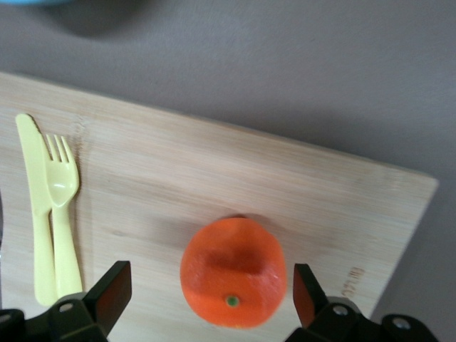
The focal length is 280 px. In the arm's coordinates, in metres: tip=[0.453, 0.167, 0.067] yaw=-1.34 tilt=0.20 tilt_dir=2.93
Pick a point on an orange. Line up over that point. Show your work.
Orange: pixel (234, 273)
Spot straight below the gripper: (214, 270)
Offset right in the picture ~ 0.012 m
Offset up in the picture ~ -0.001 m
Picture right, in the arm's axes = (cos(yaw), sin(yaw)) = (cos(-1.34), sin(-1.34)) = (0.229, -0.973)
Picture up, in the arm's axes = (-sin(yaw), cos(yaw)) = (0.973, 0.229)
Move = offset right * picture right + offset up * picture up = 0.012 * (0.229, -0.973) + (-0.001) * (0.973, 0.229) = (0.002, -0.012) m
New position = tip + move = (0.453, 0.167) + (0.002, -0.012) = (0.455, 0.155) m
Distance to move = sqrt(0.002**2 + (-0.012)**2) = 0.012 m
Lined up before moving (within 0.02 m)? 0.012 < 0.02, so yes
